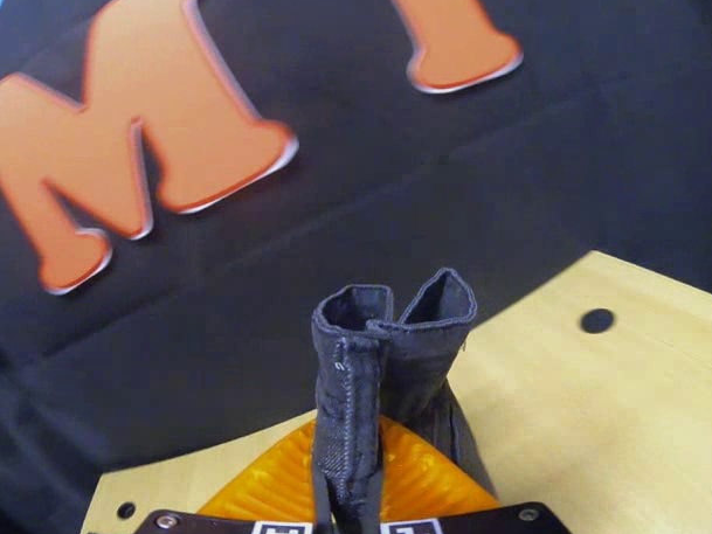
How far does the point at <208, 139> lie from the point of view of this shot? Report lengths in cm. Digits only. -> 36.8
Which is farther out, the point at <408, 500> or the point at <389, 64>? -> point at <389, 64>
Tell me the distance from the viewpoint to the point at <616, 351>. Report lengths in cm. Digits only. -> 41.2
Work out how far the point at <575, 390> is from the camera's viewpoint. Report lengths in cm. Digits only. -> 39.3
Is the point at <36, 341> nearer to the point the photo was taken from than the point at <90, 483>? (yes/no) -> Yes.
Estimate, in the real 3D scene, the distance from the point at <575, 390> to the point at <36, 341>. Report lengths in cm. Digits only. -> 77.4
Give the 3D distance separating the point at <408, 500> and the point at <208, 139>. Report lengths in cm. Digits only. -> 40.8
